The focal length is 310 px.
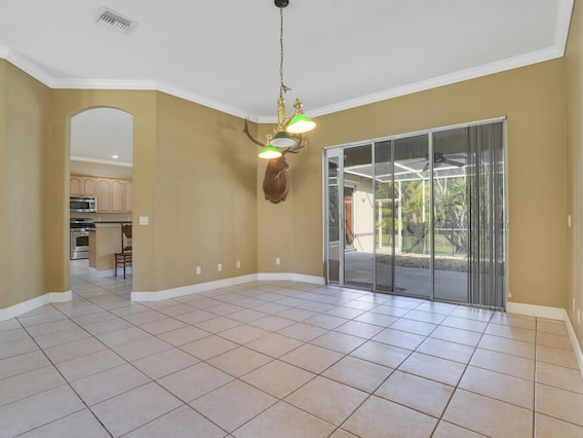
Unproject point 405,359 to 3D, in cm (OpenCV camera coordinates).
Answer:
(101, 124, 276)

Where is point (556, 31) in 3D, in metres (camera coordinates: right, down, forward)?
(2.94, -2.07, 3.47)

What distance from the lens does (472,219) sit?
4.28 metres

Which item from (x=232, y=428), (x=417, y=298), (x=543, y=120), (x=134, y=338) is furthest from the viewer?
(x=417, y=298)

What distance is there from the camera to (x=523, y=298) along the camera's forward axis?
401 cm

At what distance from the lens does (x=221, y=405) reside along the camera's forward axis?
81.9 inches

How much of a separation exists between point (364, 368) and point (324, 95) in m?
4.25

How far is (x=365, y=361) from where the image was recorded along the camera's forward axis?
8.92 ft

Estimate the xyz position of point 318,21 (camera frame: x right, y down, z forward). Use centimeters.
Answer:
(29, -208, 327)

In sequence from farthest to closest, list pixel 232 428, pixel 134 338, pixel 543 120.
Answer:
pixel 543 120 > pixel 134 338 > pixel 232 428

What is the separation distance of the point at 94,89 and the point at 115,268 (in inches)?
152

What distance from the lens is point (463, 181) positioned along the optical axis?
443cm

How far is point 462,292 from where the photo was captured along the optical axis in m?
4.66

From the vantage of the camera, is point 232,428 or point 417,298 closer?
point 232,428

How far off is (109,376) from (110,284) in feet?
13.2

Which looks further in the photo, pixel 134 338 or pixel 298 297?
pixel 298 297

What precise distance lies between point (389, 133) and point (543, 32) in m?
2.10

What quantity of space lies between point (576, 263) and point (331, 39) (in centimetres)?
343

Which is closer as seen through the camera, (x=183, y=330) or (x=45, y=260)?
(x=183, y=330)

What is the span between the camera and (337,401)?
6.99 ft

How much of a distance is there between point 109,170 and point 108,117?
4.58m

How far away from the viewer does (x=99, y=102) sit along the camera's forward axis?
4.64m

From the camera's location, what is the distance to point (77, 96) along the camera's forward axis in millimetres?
4625
